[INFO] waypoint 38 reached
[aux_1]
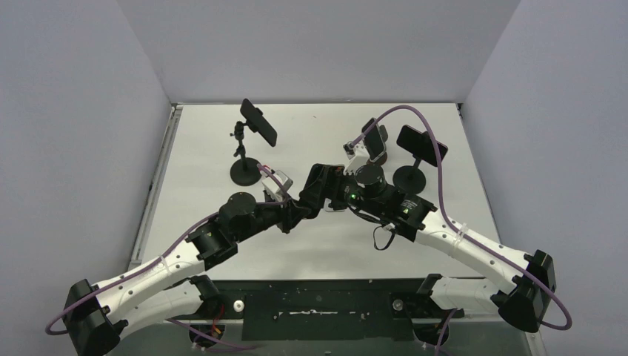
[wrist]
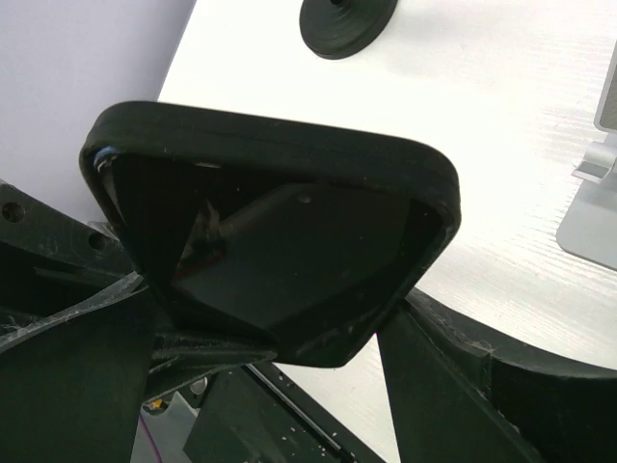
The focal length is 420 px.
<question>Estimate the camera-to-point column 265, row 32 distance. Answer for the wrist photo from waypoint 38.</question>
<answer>Roughly 51.1cm from the viewpoint.</answer>
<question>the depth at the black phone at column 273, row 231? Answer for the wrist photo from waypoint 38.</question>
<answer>Its depth is about 9.0cm.</answer>
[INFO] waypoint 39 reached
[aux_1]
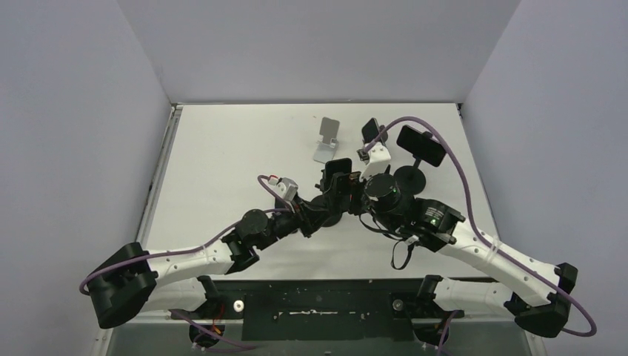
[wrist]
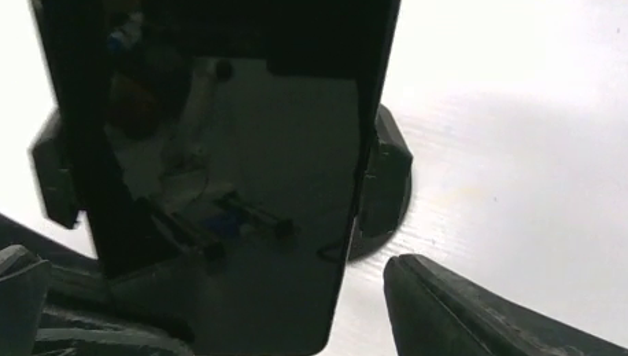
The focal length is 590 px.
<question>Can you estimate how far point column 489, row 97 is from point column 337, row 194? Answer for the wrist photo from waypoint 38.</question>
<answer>About 32.6cm.</answer>
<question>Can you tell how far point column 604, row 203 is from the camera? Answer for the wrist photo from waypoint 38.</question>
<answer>I'd say 29.3cm.</answer>
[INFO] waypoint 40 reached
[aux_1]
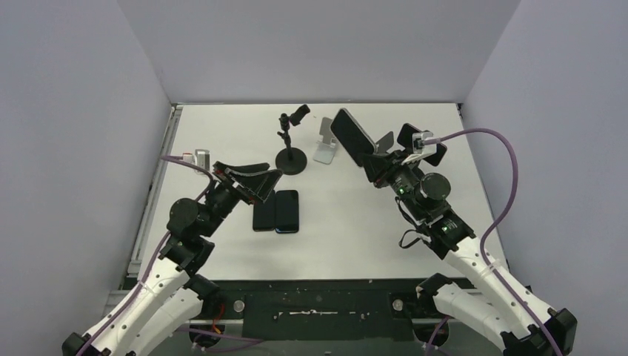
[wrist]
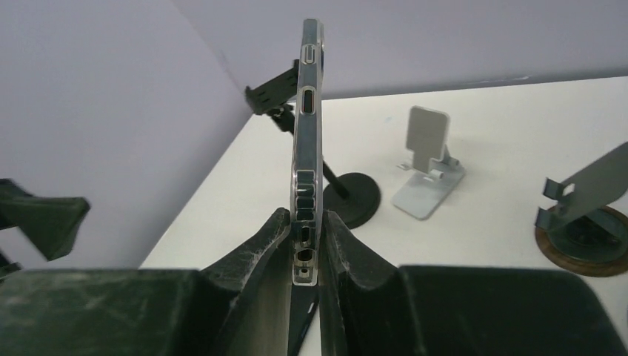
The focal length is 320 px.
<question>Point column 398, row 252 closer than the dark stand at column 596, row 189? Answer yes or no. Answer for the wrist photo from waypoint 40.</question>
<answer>No.</answer>
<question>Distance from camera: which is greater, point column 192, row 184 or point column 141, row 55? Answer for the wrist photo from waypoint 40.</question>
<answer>Point column 192, row 184 is more distant.</answer>
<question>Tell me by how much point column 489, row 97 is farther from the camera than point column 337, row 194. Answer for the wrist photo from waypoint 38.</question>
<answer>Around 27.5cm, I think.</answer>
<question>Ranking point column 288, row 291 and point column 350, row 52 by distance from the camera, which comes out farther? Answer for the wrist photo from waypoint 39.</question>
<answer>Point column 288, row 291 is the farther one.</answer>
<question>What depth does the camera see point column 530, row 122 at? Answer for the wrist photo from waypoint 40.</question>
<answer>Roughly 49.1cm.</answer>
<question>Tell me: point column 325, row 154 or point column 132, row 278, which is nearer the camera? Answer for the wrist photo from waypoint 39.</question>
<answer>Point column 325, row 154 is closest.</answer>
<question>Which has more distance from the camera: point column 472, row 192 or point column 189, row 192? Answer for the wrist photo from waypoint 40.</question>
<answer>That's point column 189, row 192.</answer>
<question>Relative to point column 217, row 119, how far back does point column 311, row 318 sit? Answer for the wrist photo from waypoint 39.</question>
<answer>5.7cm farther.</answer>
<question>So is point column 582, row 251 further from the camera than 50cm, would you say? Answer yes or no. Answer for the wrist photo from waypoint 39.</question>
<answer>No.</answer>
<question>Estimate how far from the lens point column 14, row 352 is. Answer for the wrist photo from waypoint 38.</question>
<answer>Depth: 6.9cm.</answer>
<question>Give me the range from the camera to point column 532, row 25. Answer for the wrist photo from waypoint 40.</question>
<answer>Depth: 48.3cm.</answer>
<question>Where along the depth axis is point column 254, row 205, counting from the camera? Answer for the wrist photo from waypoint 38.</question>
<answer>Depth: 8.2cm.</answer>
